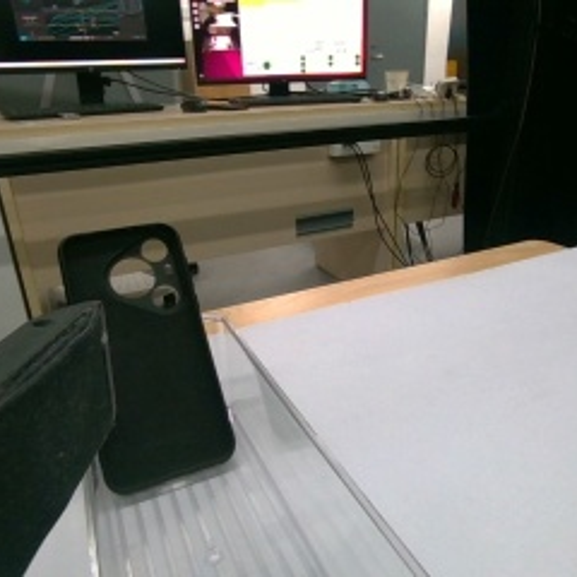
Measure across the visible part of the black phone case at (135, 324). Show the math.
Real size ≈ 16.4 cm
Edges: (112, 231), (173, 476)
Size in pixels = √((173 - 112)² + (476 - 231)²) = 252 px
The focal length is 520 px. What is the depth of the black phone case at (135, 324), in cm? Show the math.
Distance = focal length × real size / size in pixels = 520 × 16.4 / 252 = 33.8 cm
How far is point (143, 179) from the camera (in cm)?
142.2
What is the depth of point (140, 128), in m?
1.331
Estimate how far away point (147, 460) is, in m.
0.309
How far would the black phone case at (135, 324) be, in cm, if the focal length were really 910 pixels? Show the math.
Distance = focal length × real size / size in pixels = 910 × 16.4 / 252 = 59.2 cm
